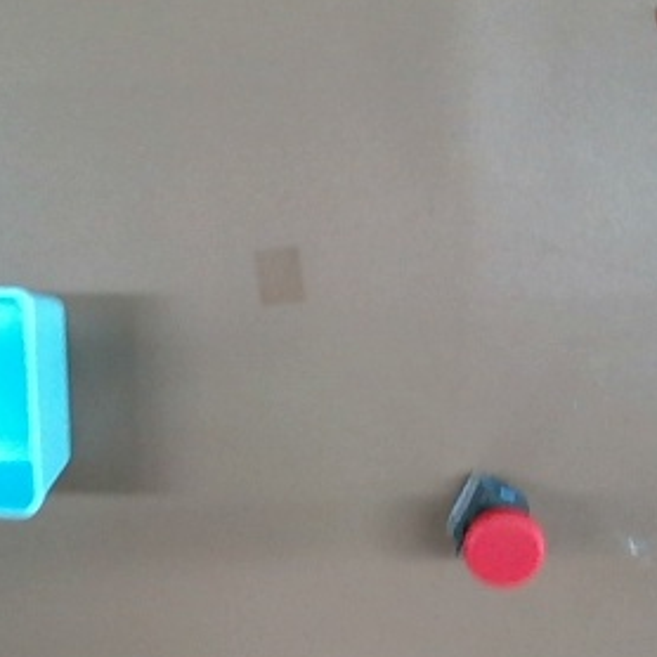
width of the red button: 0.038 m
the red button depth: 0.436 m
